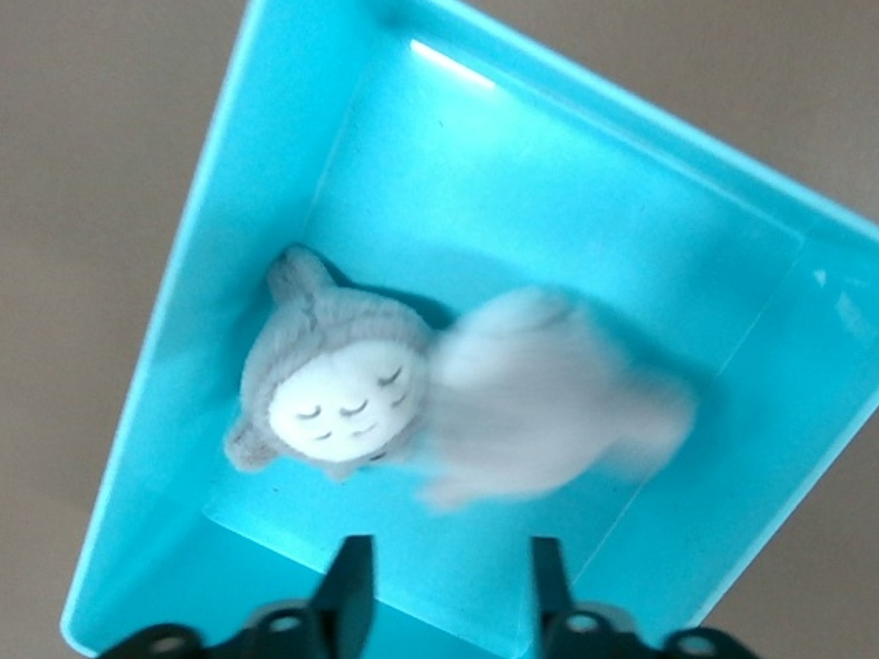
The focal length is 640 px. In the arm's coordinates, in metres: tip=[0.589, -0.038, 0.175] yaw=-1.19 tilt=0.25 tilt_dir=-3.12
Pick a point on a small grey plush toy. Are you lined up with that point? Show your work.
Small grey plush toy: at (336, 379)
Going straight down, the gripper lands at: (494, 390)
Error right in the image ≈ -0.065 m
Error up in the image ≈ 0.016 m
Image right, in the arm's axes = (cos(yaw), sin(yaw)) = (cos(-1.19), sin(-1.19)) = (0.372, -0.928)
Image up, in the arm's axes = (-sin(yaw), cos(yaw)) = (0.928, 0.372)
Move = error right × image right + error up × image up = -0.065 × (0.372, -0.928) + 0.016 × (0.928, 0.372) = (-0.009, 0.066) m
New position = tip + move = (0.589, -0.038) + (-0.009, 0.066) = (0.580, 0.028) m
Distance to move = √((-0.009)² + 0.066²) = 0.067 m
Lined up (within 0.02 m)? 0.067 ≥ 0.02, so no
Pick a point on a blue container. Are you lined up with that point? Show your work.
Blue container: at (397, 136)
Going straight down, the gripper lands at: (494, 390)
Error right in the image ≈ -0.046 m
Error up in the image ≈ 0.114 m
Image right, in the arm's axes = (cos(yaw), sin(yaw)) = (cos(-1.19), sin(-1.19)) = (0.372, -0.928)
Image up, in the arm's axes = (-sin(yaw), cos(yaw)) = (0.928, 0.372)
Move = error right × image right + error up × image up = -0.046 × (0.372, -0.928) + 0.114 × (0.928, 0.372) = (0.089, 0.085) m
New position = tip + move = (0.589, -0.038) + (0.089, 0.085) = (0.678, 0.047) m
Distance to move = √(0.089² + 0.085²) = 0.123 m
Lined up (within 0.02 m)? 0.123 ≥ 0.02, so no
